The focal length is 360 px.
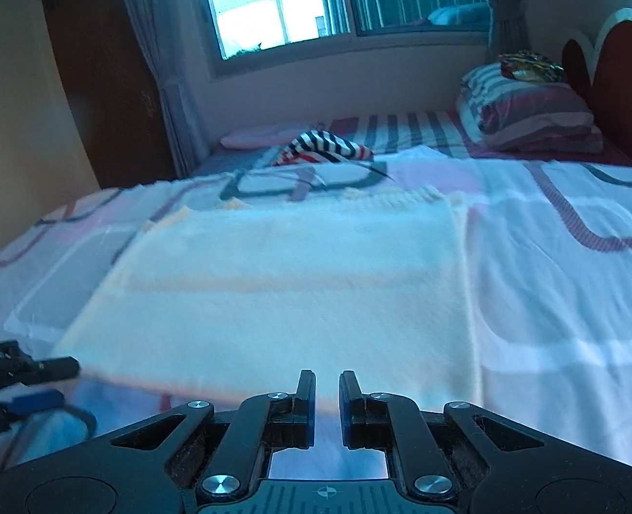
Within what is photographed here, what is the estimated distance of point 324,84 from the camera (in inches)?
70.09

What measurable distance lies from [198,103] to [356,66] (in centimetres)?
94.1

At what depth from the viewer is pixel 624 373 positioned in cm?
16.1

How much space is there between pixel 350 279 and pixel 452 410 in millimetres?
216

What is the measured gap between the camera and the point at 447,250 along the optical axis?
302 millimetres

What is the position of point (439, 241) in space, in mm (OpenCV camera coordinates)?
(112, -16, 315)

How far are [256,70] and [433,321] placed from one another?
1.96 meters

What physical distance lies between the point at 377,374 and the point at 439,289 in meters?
0.09

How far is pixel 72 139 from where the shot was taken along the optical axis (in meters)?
2.12

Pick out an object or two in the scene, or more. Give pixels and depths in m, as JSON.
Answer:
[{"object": "cream fluffy cloth", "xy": [288, 292], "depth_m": 0.300}, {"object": "bed sheet", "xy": [593, 296], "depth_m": 0.222}, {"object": "striped garment", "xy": [327, 149], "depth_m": 0.965}]

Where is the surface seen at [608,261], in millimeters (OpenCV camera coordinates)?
(266, -4, 249)

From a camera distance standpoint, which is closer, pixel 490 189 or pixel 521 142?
pixel 490 189

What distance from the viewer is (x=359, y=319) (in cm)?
25.7

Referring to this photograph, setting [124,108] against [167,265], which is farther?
[124,108]

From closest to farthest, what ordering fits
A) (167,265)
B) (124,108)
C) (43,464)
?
(43,464) < (167,265) < (124,108)

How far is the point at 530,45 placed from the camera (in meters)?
1.38

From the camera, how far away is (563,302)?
0.738 feet

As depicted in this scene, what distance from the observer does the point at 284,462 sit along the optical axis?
0.17 m
